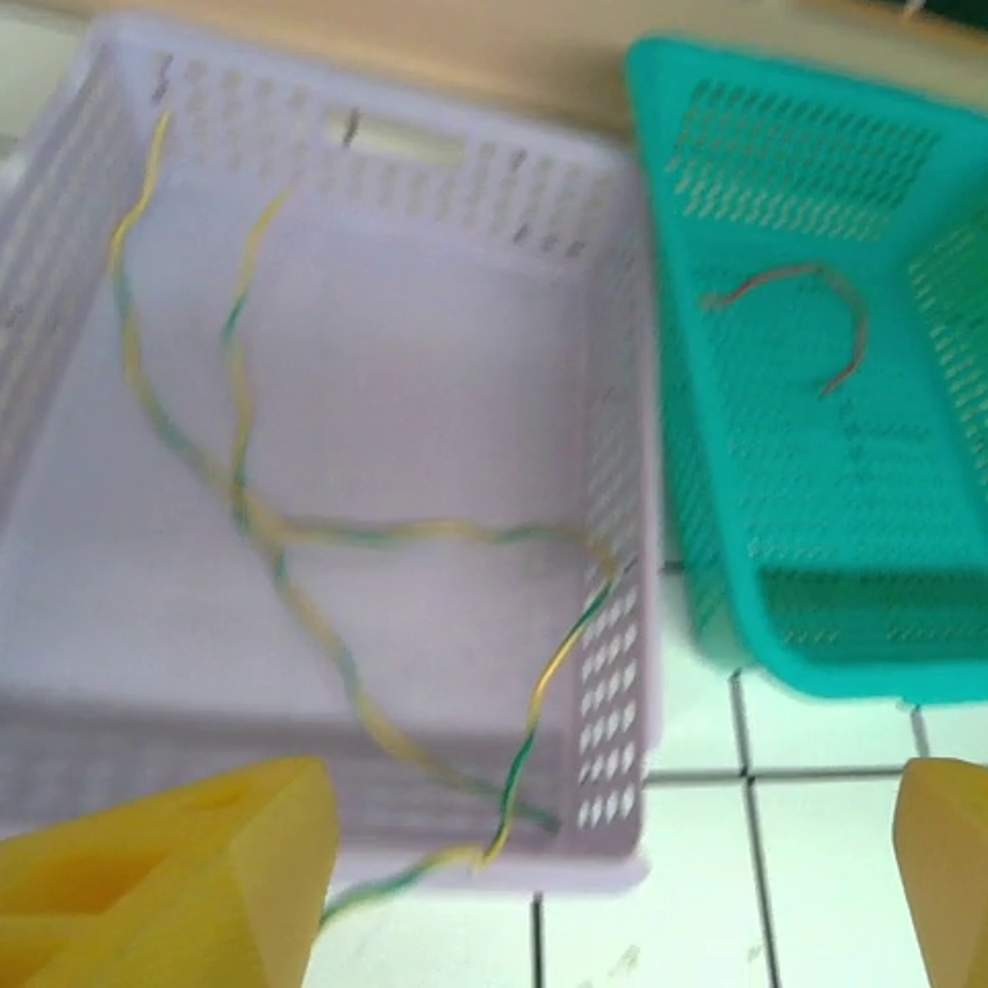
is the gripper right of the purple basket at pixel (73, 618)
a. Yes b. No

a.

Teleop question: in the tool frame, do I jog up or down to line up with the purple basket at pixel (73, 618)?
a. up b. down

b.

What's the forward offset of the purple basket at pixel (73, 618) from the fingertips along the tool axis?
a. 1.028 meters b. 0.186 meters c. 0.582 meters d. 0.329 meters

b.

